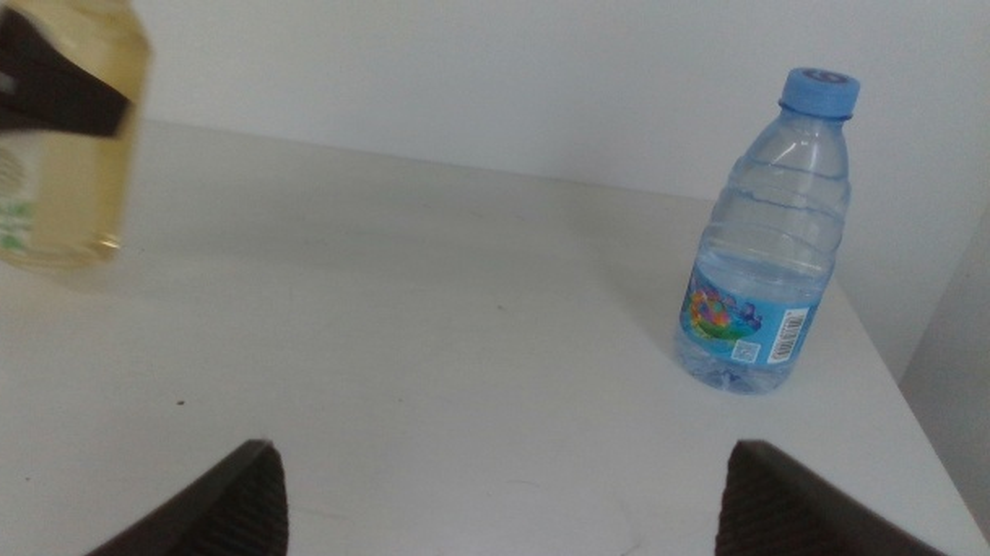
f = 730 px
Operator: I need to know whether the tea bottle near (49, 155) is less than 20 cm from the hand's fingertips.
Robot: Nope.
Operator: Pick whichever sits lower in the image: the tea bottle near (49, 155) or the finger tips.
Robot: The finger tips.
